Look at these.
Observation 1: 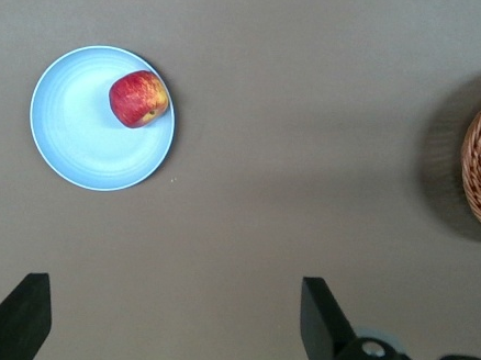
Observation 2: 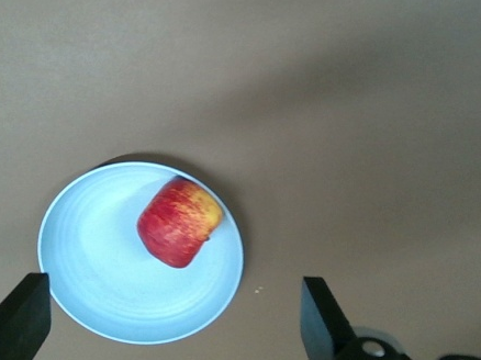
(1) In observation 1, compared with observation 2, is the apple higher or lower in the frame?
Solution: higher
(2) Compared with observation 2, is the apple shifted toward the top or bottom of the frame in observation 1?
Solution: top
